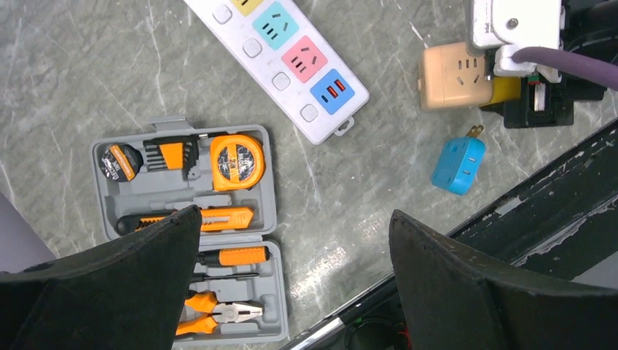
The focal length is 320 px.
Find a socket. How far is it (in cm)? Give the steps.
Location: (303, 58)
Endpoints: (293, 46), (316, 72)
Size in pixels = √((316 - 293)² + (72 - 46)²) = 35 px
True size ≈ 3.4 cm
Depth = focal length × true size / size in pixels = 320 × 3.4 / 35 = 31.1 cm
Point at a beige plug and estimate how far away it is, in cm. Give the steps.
Location: (453, 85)
Endpoints: (451, 44), (457, 106)
Size in pixels = √((457 - 451)² + (106 - 44)²) = 62 px
True size ≈ 5.6 cm
Depth = focal length × true size / size in pixels = 320 × 5.6 / 62 = 28.9 cm
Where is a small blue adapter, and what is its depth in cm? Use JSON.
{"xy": [460, 160], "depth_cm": 29.5}
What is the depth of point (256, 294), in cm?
37.1
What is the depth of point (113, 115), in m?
0.365
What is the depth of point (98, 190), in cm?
35.2
